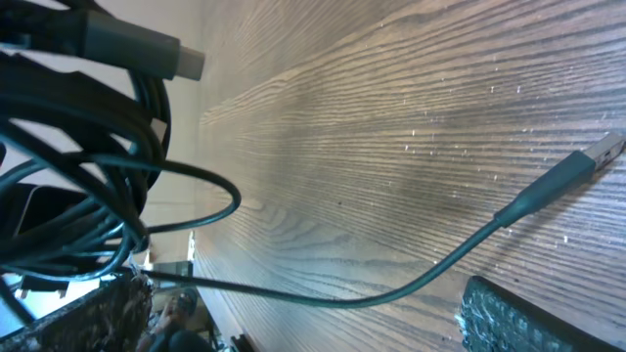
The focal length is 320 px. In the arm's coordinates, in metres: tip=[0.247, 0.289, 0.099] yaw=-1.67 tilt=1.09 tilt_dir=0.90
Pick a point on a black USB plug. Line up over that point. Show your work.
Black USB plug: pixel (572, 171)
Going straight down, the gripper lands at: (504, 255)
Offset right in the picture ≈ 0.031 m
Offset up in the picture ≈ 0.039 m
Picture right, in the arm's axes = (cos(yaw), sin(yaw)) = (cos(-1.67), sin(-1.67)) = (-0.099, -0.995)
Picture up, in the arm's axes = (-sin(yaw), cos(yaw)) = (0.995, -0.099)
Move = offset right * picture right + offset up * picture up = 0.031 * (-0.099, -0.995) + 0.039 * (0.995, -0.099) = (0.036, -0.035) m
Goal = tip + move = (0.247, 0.289) + (0.036, -0.035) = (0.283, 0.254) m
Length of the move = sqrt(0.036^2 + (-0.035)^2) = 0.050 m
Lined up before moving (within 0.02 m)? 0.050 >= 0.02, so no
